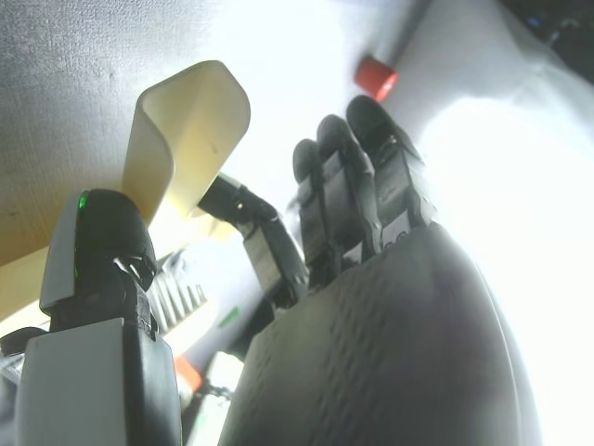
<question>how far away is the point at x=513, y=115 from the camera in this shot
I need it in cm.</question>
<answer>~30.3 centimetres</answer>
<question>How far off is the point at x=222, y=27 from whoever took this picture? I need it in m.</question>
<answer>~0.147 metres</answer>
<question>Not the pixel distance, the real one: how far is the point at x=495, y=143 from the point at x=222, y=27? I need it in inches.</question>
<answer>~11.8 inches</answer>
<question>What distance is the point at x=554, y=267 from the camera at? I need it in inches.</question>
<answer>~14.5 inches</answer>
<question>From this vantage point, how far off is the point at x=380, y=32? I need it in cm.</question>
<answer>~27.8 centimetres</answer>
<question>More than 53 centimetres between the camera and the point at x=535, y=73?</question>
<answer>No</answer>
